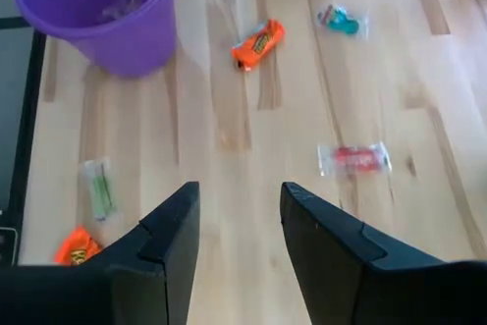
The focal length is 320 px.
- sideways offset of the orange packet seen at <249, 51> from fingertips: 0.027 meters right
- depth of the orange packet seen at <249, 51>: 0.398 meters
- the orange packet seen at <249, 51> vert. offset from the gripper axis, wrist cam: 0.028 meters up
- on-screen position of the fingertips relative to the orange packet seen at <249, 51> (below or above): below
